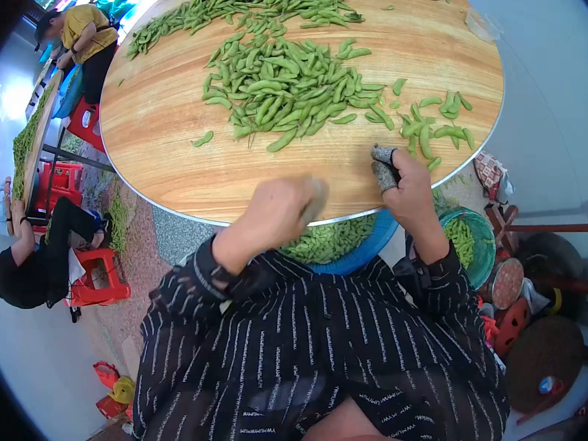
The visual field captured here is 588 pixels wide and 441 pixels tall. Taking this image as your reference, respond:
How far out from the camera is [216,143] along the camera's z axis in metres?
0.33

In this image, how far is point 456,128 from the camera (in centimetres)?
27.0

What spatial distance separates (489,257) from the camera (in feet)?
2.00

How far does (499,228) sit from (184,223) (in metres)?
1.74

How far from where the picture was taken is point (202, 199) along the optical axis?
33.2cm

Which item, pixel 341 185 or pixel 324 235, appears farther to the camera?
pixel 324 235

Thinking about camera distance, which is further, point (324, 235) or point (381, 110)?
point (324, 235)

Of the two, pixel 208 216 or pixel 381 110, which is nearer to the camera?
pixel 381 110

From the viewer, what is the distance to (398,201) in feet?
0.79

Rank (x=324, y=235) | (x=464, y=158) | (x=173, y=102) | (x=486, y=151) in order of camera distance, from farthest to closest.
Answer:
(x=486, y=151) → (x=324, y=235) → (x=173, y=102) → (x=464, y=158)

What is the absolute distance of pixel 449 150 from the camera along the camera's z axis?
282 mm

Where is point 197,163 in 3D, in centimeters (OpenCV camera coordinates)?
(-15.8, -9.1, 33.5)

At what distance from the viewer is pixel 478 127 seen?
274 mm

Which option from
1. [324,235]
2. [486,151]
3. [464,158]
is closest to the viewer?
[464,158]

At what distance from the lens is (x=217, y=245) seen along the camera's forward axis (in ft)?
0.84

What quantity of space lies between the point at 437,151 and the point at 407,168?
11.4 centimetres

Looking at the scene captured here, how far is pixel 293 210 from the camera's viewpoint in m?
0.24

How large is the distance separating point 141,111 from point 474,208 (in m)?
1.44

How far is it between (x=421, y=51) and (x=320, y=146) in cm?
30.1

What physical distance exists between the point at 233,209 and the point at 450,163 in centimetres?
34.3

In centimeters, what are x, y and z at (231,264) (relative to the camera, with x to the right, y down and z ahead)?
(-7.3, 5.1, 25.3)

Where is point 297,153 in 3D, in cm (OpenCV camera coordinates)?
(0.4, -9.7, 31.5)

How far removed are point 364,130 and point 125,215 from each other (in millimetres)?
1576
